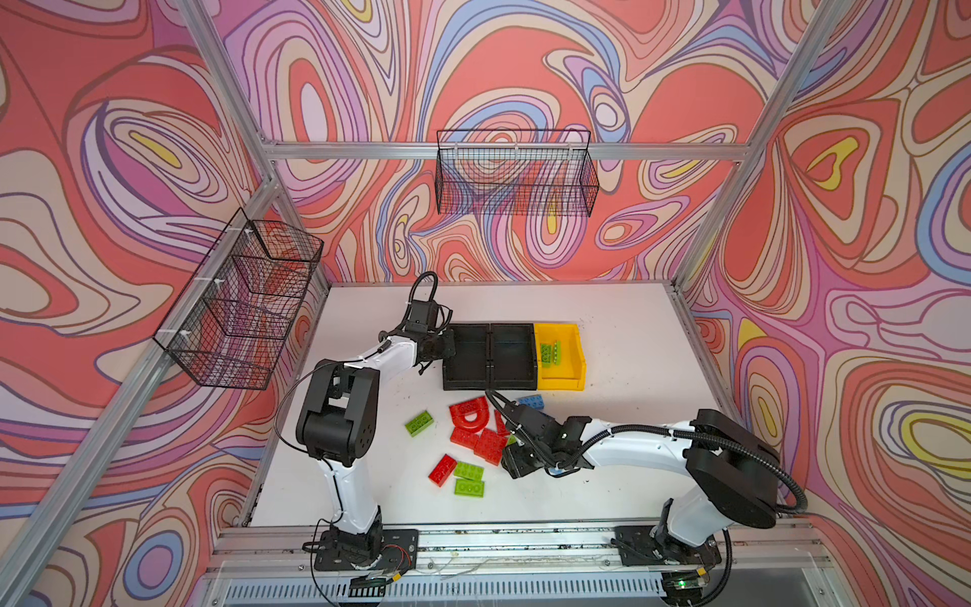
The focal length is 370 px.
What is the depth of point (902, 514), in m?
0.598
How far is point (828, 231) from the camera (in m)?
0.727
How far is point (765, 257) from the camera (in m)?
0.891
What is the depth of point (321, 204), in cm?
104.5
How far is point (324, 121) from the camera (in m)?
0.884
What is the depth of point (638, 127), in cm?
91.3
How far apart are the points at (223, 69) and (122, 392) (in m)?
0.664
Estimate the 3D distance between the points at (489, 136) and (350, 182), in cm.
39.7
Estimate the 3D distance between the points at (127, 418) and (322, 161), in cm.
69.5
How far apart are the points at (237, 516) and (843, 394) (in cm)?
126.5
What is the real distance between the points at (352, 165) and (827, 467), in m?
1.263
